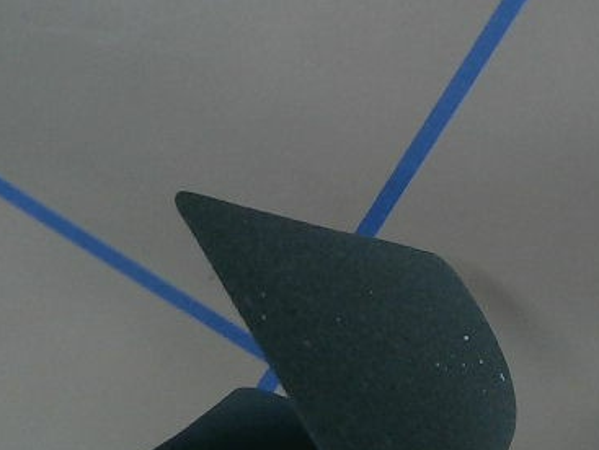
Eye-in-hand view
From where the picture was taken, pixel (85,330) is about 17 in away.
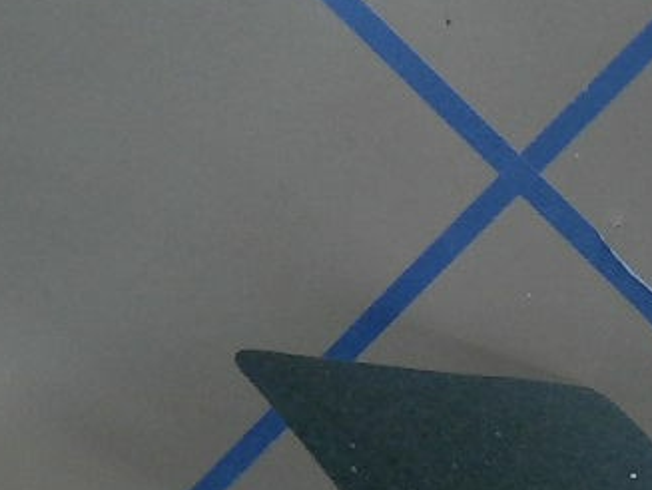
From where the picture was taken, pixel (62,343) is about 14 in away.
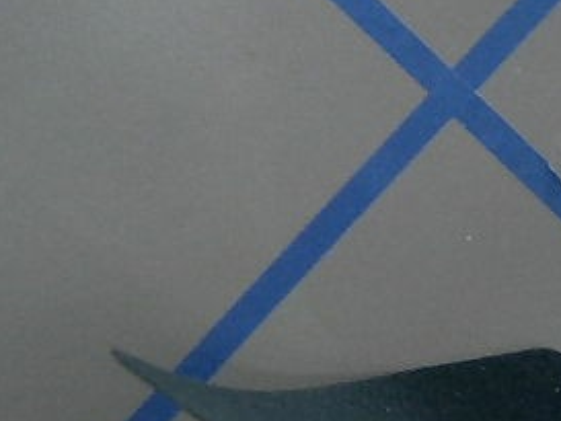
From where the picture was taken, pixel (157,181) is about 12 in away.
